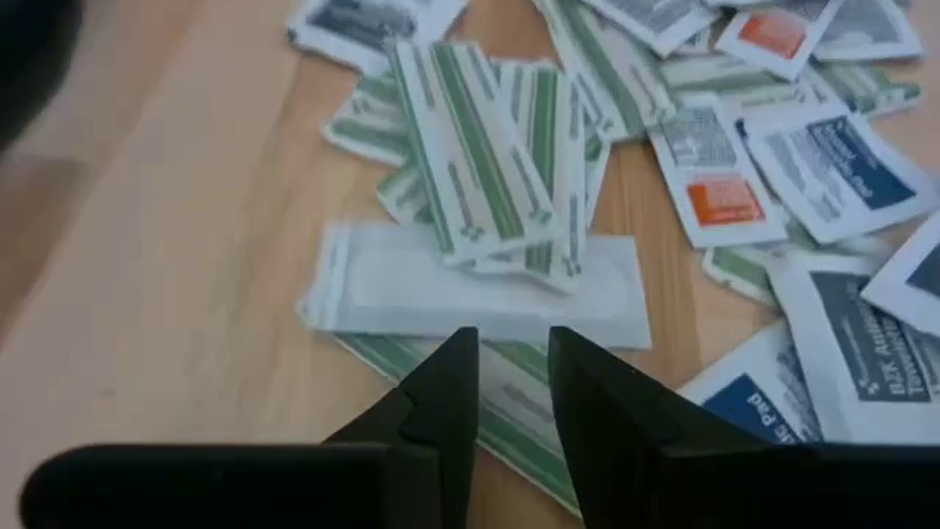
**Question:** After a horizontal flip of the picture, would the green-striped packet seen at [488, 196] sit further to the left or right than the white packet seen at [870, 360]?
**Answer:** right

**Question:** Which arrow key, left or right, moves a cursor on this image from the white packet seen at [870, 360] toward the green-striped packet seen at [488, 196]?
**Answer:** left

